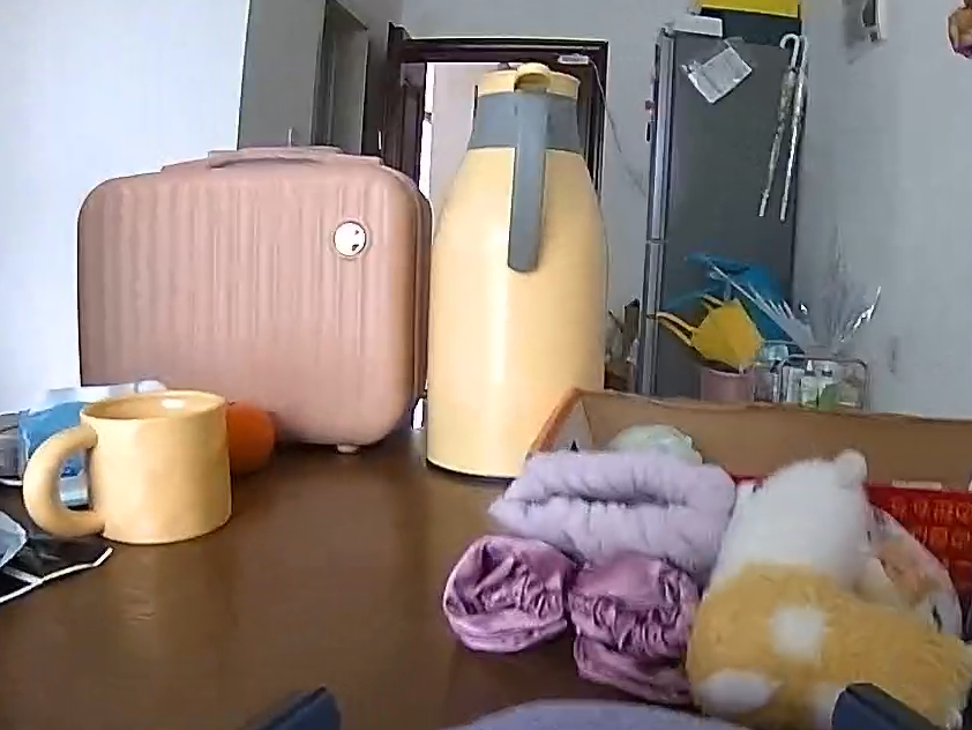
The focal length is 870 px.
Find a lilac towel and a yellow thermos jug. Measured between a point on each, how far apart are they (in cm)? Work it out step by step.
Lilac towel: at (597, 504), depth ≈ 36.6 cm
Yellow thermos jug: at (521, 243), depth ≈ 58.3 cm
Difference in the image plane ≈ 18.2 cm
Depth difference = 58.3 − 36.6 = 21.7 cm
Straight-line distance = √(difference in the image plane² + depth difference²) = √(18.2² + 21.7²) = 28.3 cm
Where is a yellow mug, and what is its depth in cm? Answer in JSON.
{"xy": [162, 446], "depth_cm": 46.2}
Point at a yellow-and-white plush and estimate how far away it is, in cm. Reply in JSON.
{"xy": [783, 628], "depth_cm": 28.3}
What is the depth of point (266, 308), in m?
0.653
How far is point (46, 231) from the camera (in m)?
2.649
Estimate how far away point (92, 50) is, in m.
2.482
